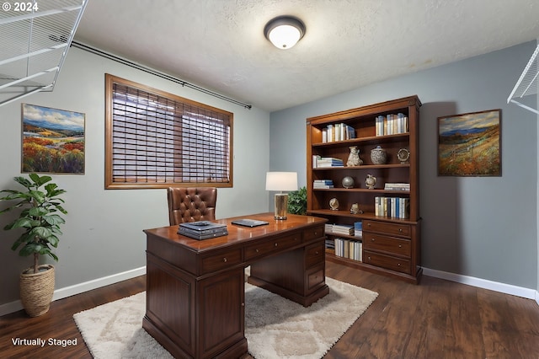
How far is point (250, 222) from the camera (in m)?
2.148
